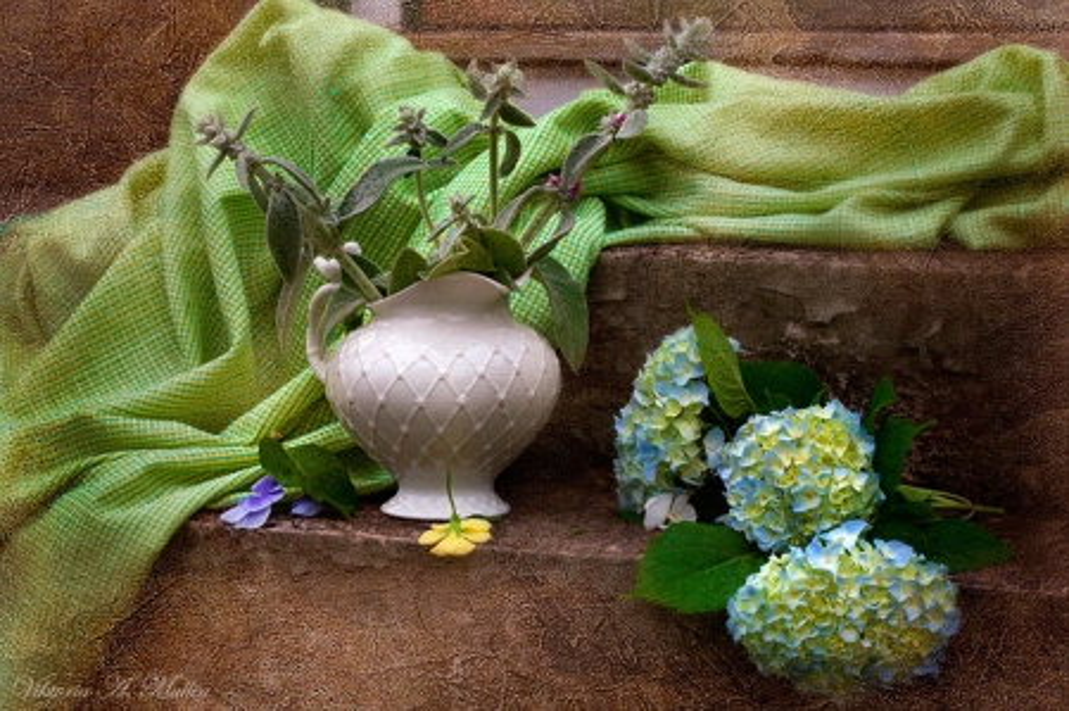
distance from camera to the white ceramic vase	4.9 ft
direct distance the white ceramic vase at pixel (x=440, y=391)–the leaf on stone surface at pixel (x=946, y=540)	1.2 ft
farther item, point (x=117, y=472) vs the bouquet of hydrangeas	point (x=117, y=472)
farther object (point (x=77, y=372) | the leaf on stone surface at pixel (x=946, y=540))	point (x=77, y=372)
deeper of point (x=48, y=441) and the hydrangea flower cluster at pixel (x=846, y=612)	point (x=48, y=441)
